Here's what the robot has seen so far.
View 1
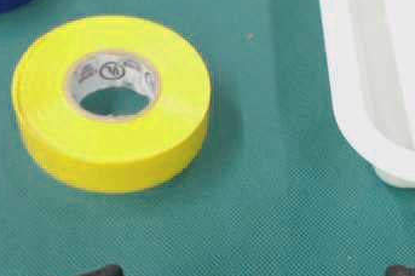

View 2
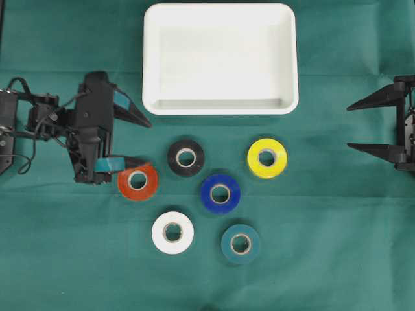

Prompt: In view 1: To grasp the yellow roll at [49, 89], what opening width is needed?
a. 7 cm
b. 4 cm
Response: a.

